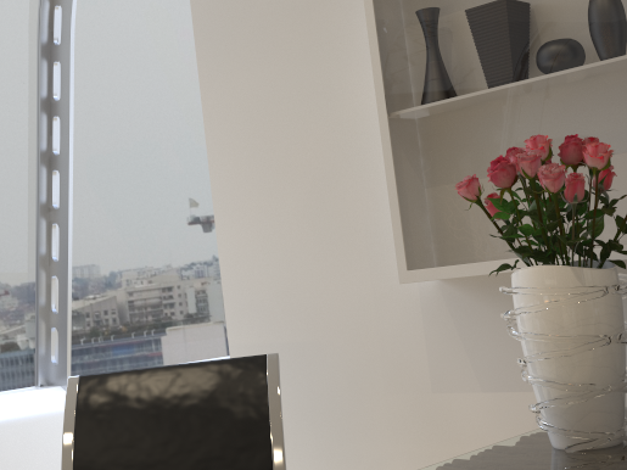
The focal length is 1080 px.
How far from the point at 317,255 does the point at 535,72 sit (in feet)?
3.34

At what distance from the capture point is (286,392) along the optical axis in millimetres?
3496

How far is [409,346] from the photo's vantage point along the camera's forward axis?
315 cm

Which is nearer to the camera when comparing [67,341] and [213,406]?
[213,406]

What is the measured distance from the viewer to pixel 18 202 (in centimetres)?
588

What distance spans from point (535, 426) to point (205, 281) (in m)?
3.98

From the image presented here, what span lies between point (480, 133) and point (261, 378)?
0.95 m

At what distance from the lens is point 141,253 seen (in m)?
6.37

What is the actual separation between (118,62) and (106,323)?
1522mm

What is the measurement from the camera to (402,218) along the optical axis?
293 cm

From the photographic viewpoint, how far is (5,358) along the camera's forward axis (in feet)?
19.7

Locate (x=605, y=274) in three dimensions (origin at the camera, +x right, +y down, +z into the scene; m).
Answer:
(0.59, 0.08, 2.19)

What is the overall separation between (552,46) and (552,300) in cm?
73

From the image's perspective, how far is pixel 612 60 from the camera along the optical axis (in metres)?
2.50

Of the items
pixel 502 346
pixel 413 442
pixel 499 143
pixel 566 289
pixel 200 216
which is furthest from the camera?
pixel 200 216

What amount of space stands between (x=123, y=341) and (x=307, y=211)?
3.29 meters

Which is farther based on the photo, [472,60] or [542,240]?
[472,60]

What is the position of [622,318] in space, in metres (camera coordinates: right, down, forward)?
(0.63, 0.17, 2.23)

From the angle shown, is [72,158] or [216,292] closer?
[72,158]

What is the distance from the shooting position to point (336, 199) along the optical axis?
331 centimetres

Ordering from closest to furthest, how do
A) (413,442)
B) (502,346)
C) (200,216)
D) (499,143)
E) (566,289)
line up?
(566,289)
(499,143)
(502,346)
(413,442)
(200,216)

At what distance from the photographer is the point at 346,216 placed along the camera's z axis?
3.29 m

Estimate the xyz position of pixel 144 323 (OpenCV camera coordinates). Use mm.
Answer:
(-1015, 527, 6470)
